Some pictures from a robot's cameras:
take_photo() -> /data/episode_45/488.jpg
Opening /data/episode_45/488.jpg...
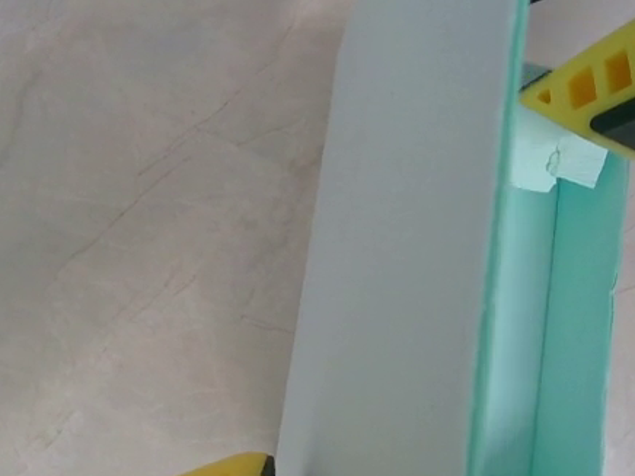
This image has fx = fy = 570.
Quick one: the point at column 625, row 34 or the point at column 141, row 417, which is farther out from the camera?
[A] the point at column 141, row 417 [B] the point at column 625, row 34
A
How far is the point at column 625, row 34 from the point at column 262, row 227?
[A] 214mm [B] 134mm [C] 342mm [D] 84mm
B
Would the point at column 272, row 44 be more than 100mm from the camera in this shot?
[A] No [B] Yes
B
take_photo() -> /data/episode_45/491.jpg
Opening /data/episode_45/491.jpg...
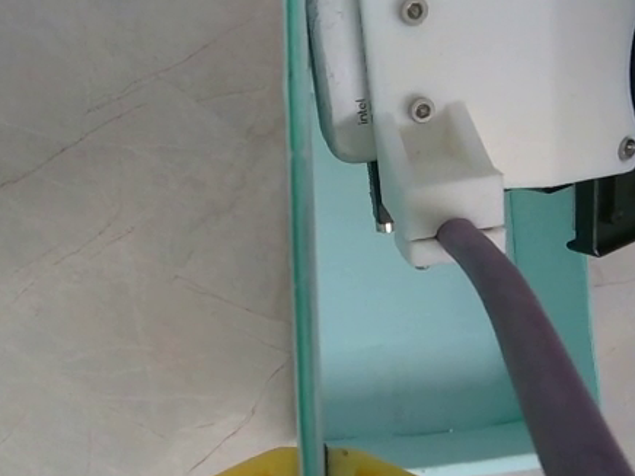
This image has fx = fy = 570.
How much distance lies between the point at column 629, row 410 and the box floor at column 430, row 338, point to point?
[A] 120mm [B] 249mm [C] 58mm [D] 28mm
A
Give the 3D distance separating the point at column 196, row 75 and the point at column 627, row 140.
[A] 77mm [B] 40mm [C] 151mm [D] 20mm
C
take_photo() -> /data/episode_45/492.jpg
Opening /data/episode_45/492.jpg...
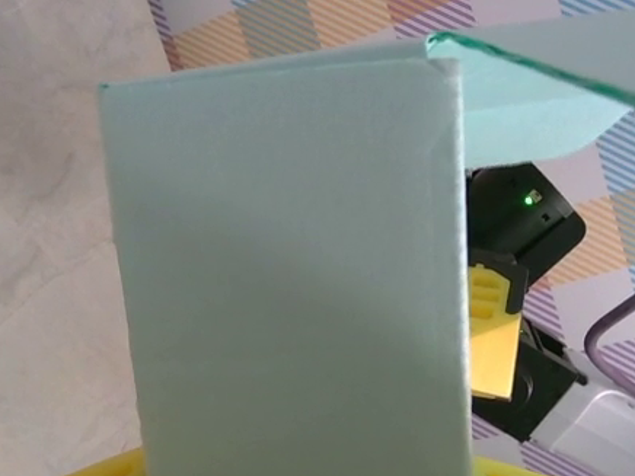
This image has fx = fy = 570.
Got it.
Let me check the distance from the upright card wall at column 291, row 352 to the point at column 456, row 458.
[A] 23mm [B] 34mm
A
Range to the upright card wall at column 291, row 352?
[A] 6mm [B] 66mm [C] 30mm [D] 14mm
B
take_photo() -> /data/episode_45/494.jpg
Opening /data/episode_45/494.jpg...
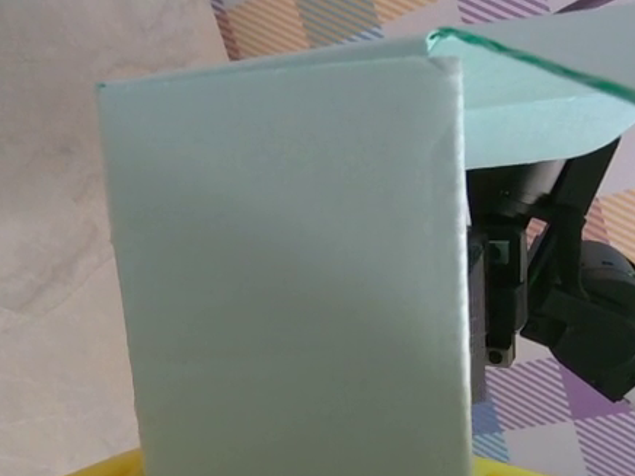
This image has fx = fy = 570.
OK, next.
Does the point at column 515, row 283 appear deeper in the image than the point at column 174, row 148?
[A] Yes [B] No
A
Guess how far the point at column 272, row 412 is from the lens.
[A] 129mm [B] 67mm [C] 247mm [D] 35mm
B
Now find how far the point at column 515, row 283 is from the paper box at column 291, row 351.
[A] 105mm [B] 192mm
B
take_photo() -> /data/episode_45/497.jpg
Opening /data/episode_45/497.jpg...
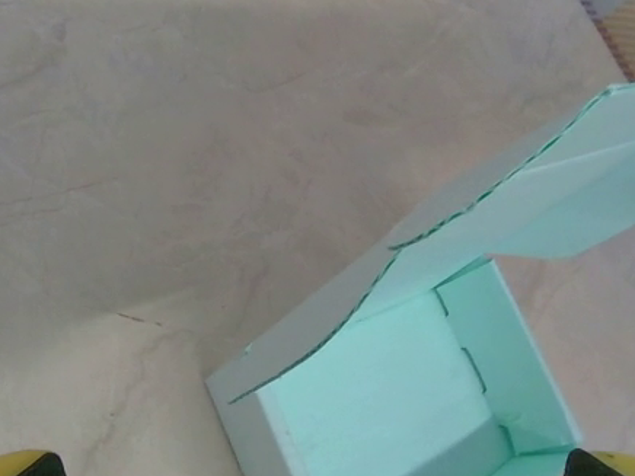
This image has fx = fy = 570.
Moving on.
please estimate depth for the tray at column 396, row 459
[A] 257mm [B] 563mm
A
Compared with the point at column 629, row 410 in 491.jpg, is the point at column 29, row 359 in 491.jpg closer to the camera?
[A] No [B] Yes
B
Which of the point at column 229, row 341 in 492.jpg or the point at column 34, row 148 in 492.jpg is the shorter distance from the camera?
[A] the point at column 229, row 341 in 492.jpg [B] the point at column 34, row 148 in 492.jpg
A
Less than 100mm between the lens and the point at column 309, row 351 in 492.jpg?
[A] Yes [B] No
A
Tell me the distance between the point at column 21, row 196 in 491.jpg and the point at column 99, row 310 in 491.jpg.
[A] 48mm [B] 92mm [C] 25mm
A
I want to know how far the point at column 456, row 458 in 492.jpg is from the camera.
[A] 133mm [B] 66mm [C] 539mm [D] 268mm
B
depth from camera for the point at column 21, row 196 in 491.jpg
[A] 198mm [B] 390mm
A
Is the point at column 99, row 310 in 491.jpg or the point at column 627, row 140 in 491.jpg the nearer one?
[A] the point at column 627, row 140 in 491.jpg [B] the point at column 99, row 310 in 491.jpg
A
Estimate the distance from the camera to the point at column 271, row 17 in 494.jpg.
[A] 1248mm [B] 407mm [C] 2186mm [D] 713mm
D
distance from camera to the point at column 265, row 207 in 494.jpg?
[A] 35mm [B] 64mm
B
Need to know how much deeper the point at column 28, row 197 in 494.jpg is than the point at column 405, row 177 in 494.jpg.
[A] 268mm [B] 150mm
A
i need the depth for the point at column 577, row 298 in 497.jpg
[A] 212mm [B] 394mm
B
